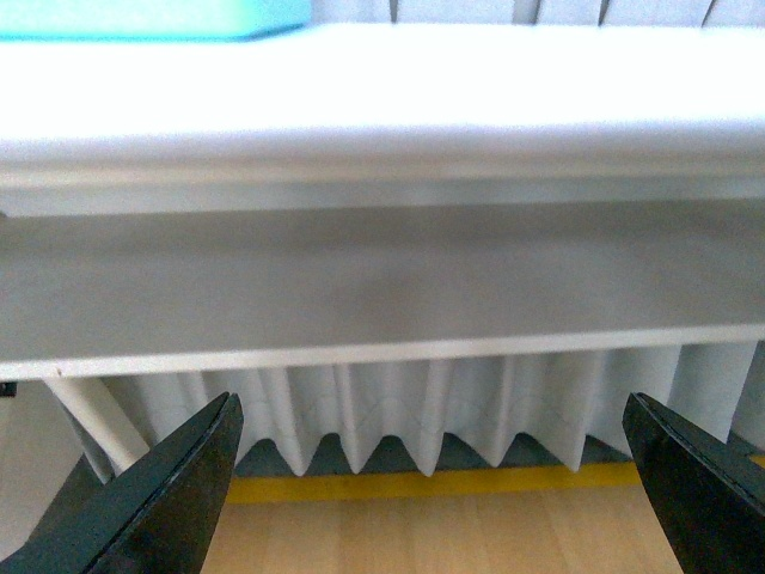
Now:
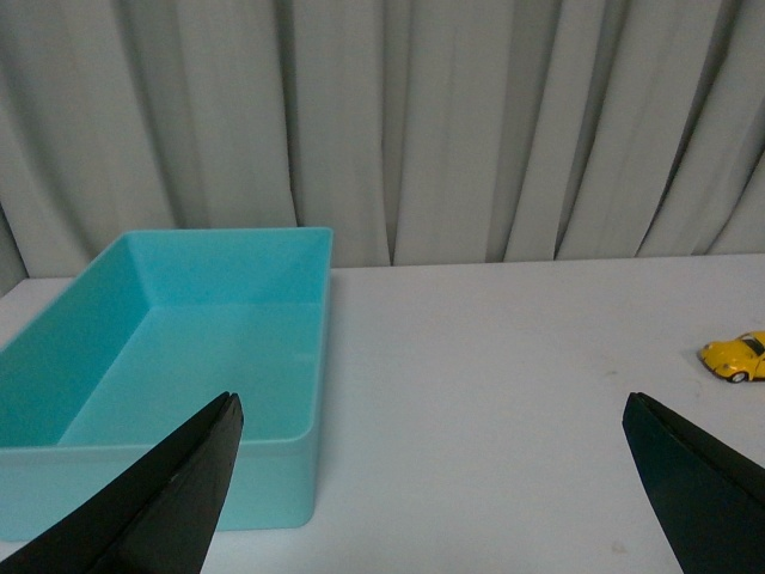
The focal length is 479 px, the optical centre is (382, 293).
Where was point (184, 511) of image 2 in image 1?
on the gripper
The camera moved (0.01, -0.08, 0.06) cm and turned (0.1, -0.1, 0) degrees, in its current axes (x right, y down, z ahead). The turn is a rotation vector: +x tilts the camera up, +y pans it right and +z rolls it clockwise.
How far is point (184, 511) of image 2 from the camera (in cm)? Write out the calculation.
Same point in image 1: it moves with the camera, so can't triangulate
Depth by eye: about 7.7 cm
